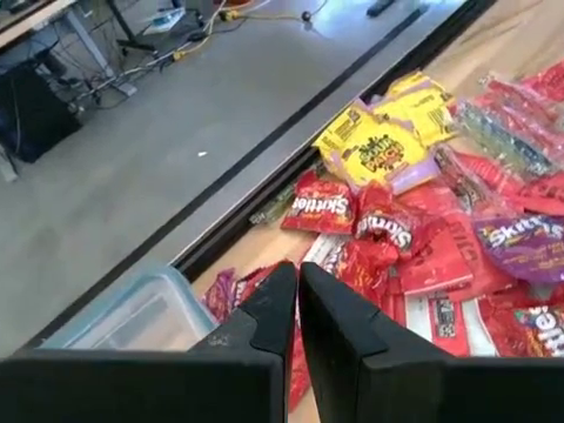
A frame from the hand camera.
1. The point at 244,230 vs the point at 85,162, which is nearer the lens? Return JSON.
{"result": "point at 244,230"}
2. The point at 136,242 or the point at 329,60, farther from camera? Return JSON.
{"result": "point at 329,60"}
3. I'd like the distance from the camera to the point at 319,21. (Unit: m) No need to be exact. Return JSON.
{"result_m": 2.6}
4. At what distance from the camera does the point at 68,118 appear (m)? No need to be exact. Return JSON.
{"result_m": 2.7}
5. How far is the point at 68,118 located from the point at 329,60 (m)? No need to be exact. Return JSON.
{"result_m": 1.9}
